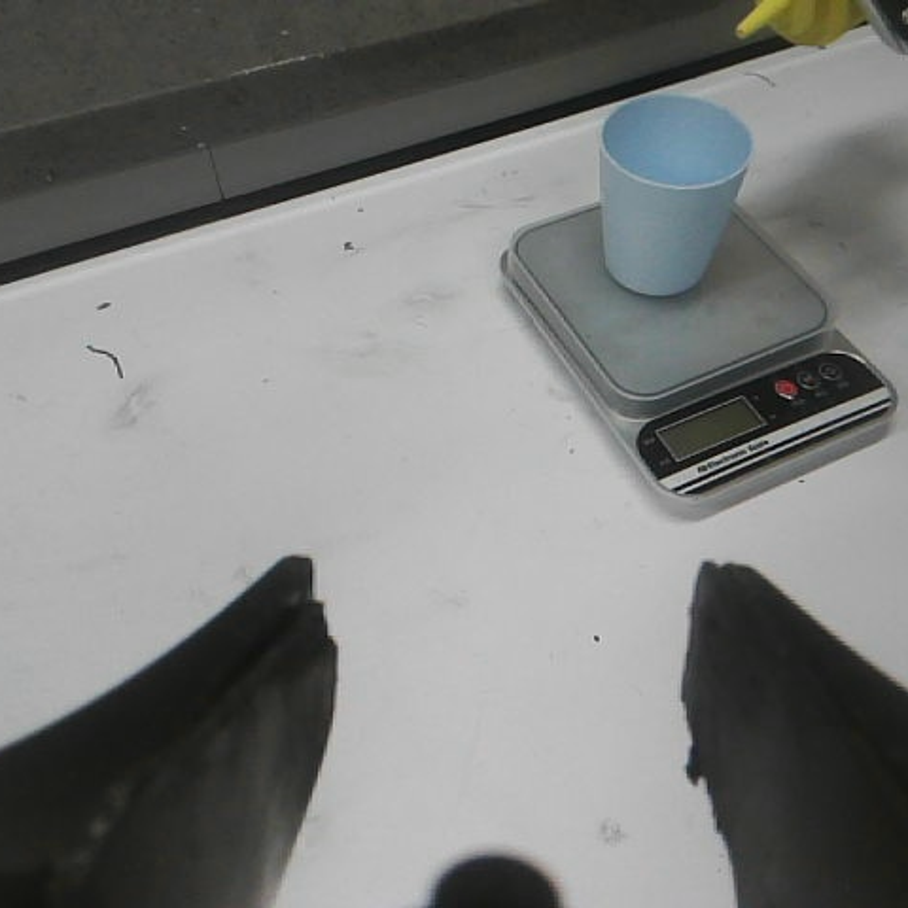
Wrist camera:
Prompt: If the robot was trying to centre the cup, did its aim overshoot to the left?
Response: yes

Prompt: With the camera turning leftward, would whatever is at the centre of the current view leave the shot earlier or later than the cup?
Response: later

